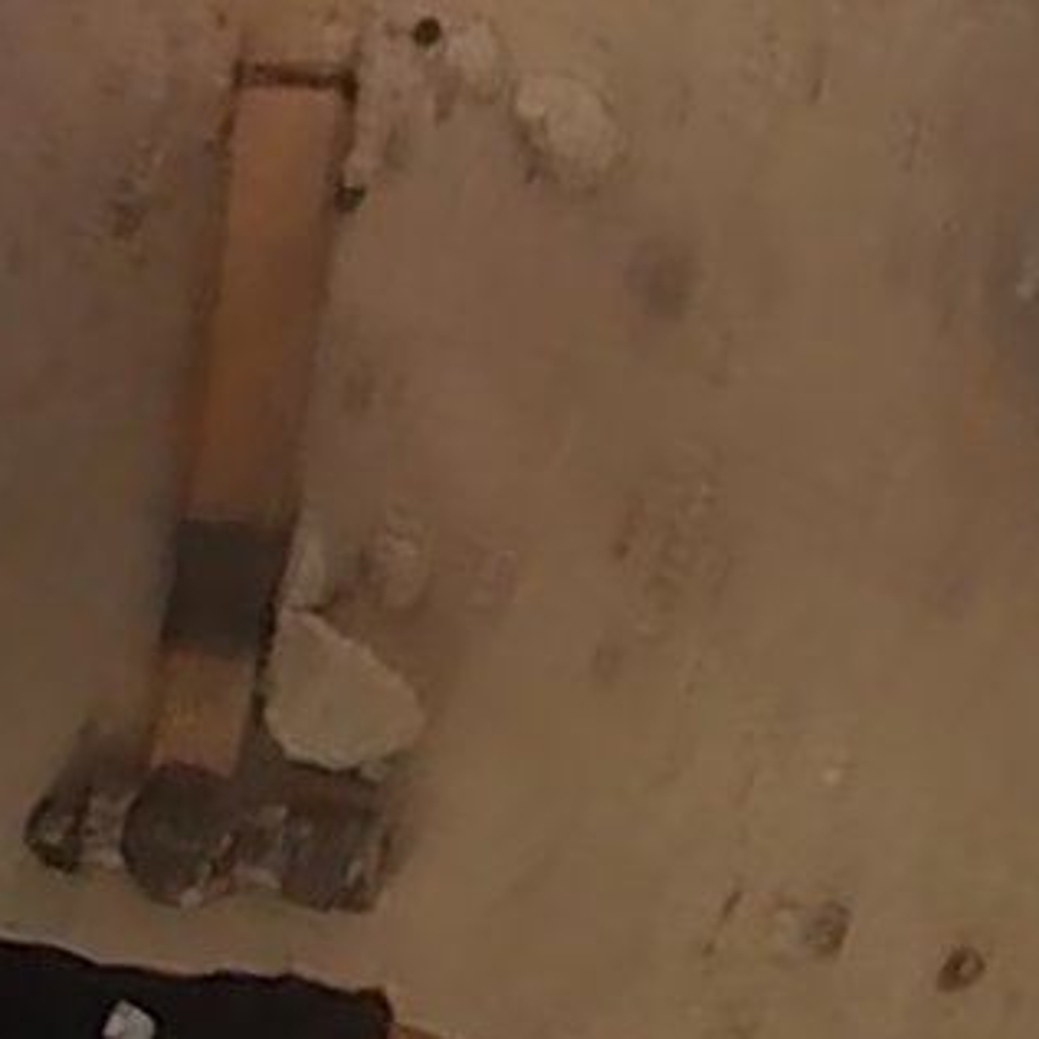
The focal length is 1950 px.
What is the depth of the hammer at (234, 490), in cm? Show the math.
Opposite edges: (245, 63), (245, 885)
Physical size across the line of sight ≈ 27.2 cm
Apparent size = 885 - 63 = 822 px
Depth = focal length * physical size / apparent size = 1950 * 27.2 / 822 = 64.5 cm
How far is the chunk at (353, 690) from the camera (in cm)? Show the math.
Opposite edges: (261, 715), (425, 715)
Physical size across the line of sight ≈ 5.3 cm
Apparent size = 425 - 261 = 164 px
Depth = focal length * physical size / apparent size = 1950 * 5.3 / 164 = 63.0 cm
